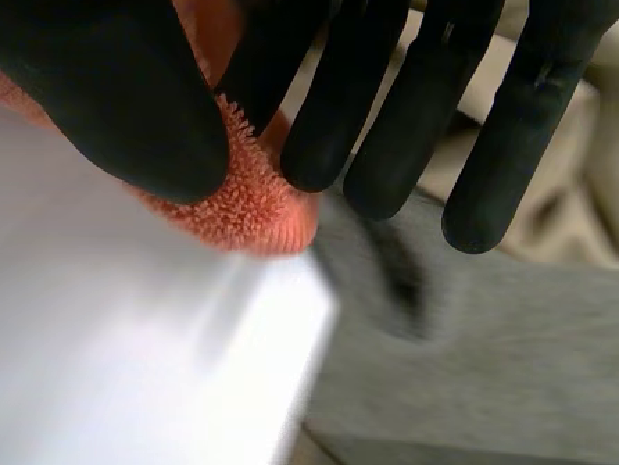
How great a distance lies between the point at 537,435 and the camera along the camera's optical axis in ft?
3.455

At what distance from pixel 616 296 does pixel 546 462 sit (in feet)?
1.559

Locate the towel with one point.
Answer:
[240,204]

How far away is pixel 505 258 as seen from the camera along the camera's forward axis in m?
0.823

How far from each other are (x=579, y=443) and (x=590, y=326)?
316mm

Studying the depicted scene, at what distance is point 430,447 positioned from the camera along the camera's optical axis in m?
1.190

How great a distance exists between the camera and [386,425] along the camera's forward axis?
1.189 meters

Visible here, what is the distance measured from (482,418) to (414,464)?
263 millimetres

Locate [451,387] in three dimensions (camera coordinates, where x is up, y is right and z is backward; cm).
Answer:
(-29.8, 27.2, -104.5)

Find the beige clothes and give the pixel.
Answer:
(590, 171)

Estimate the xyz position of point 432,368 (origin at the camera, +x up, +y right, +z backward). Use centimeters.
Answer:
(-25.6, 23.1, -102.8)

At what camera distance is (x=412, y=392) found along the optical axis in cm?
108.7

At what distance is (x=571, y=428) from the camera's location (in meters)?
1.008

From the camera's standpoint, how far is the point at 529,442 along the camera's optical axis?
42.30 inches

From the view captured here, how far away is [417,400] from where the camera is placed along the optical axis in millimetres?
1100
